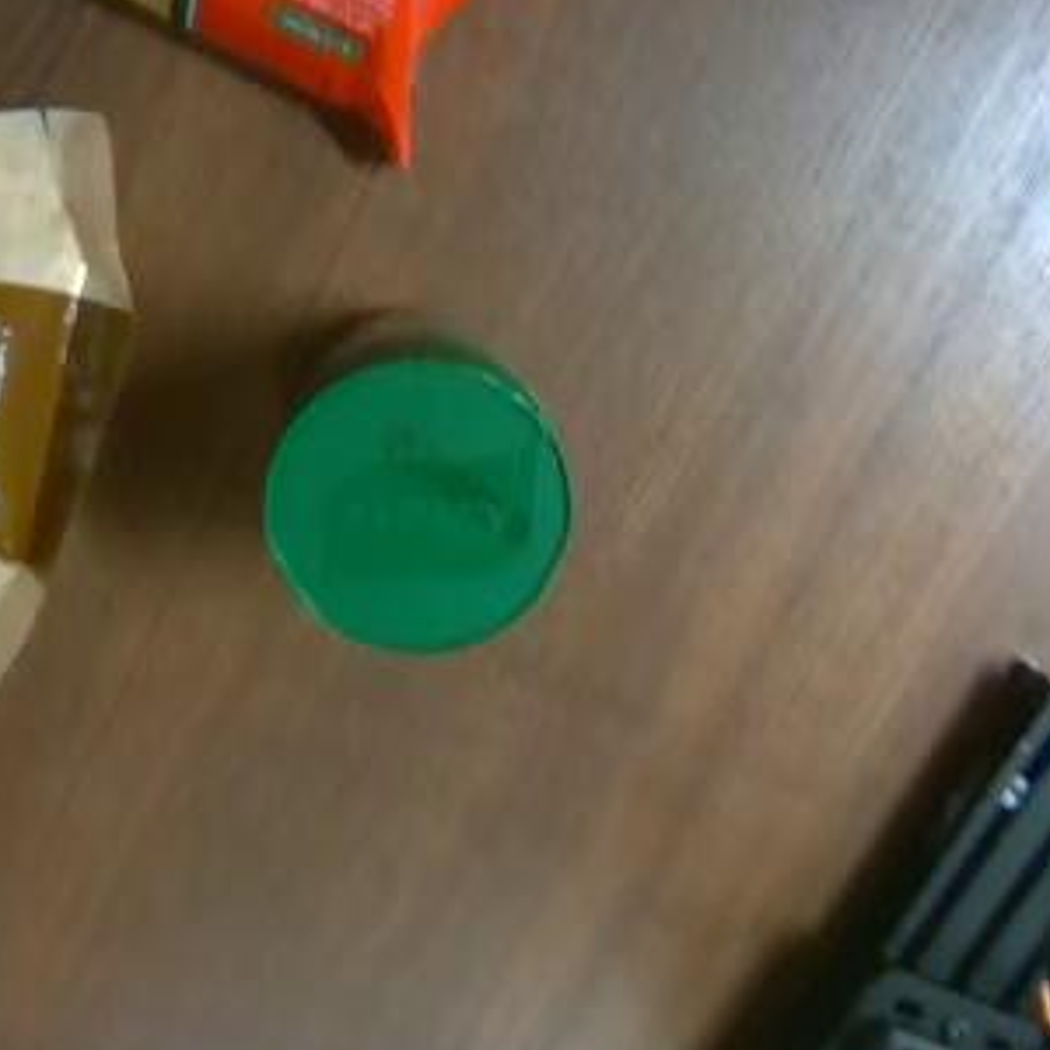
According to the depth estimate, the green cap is 239 millimetres from the camera.
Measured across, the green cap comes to 63 millimetres.
